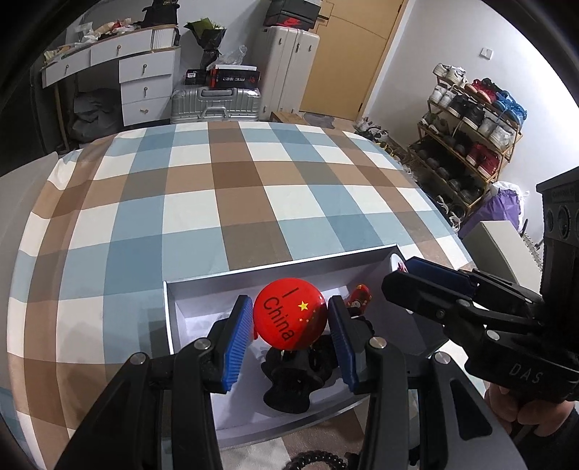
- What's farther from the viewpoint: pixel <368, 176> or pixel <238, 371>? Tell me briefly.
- Of pixel <368, 176> and pixel <238, 371>, the one with the larger depth is pixel <368, 176>.
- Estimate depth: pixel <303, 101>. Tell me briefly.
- Pixel <303, 101> has a depth from the camera of 1.670 m.
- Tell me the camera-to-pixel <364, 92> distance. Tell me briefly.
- In this image, the depth of pixel <364, 92> is roughly 1.699 m.
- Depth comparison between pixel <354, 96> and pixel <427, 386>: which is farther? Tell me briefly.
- Between pixel <427, 386> and pixel <354, 96>, the one that lies farther from the camera is pixel <354, 96>.
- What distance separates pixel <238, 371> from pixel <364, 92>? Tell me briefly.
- Measured point to point, pixel <238, 371> and pixel <364, 92> are 2.366 m apart.
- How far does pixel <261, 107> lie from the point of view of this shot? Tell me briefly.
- Pixel <261, 107> sits 1.158 m from the camera.
